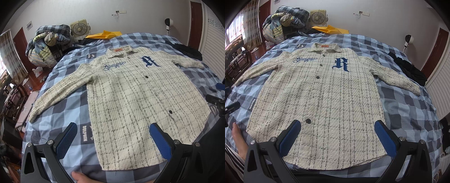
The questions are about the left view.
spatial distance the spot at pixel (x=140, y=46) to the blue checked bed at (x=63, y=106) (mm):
738
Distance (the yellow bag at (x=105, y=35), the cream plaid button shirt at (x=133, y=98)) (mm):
852
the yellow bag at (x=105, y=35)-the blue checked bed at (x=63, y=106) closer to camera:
blue checked bed
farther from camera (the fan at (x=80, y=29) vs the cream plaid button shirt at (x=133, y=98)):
fan
